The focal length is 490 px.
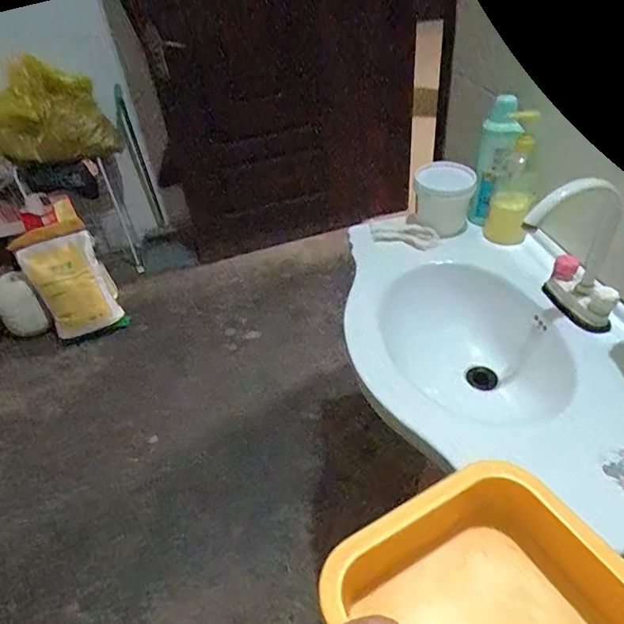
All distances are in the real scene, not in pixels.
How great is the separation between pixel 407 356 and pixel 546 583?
1.795ft

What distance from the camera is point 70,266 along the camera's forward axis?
0.29 metres

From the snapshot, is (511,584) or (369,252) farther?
(369,252)

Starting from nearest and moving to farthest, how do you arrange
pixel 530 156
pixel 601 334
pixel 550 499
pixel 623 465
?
pixel 550 499
pixel 623 465
pixel 601 334
pixel 530 156

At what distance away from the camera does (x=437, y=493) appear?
388mm

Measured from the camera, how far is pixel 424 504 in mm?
385

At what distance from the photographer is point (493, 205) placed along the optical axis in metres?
1.03

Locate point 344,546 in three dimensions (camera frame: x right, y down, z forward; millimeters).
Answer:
(24, 173, 364)

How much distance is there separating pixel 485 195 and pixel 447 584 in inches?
33.47

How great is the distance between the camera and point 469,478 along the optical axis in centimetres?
39.1

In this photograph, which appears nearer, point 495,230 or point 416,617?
point 416,617

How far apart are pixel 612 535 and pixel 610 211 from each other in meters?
0.48

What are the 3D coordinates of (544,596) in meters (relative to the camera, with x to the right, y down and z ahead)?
(0.180, 0.220, 0.381)

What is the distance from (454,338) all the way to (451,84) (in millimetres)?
698

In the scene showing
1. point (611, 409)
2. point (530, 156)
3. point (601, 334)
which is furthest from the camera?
point (530, 156)

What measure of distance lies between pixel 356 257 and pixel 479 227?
10.87 inches

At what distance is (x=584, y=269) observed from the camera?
866 millimetres

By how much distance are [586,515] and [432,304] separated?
1.587 feet

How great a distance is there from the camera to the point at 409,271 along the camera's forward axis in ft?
3.21

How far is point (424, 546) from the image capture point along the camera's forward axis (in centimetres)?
40.5

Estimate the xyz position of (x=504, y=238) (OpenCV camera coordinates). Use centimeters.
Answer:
(40.3, -15.3, 103.3)

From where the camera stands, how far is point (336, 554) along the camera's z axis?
35.9cm

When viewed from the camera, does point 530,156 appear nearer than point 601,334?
No
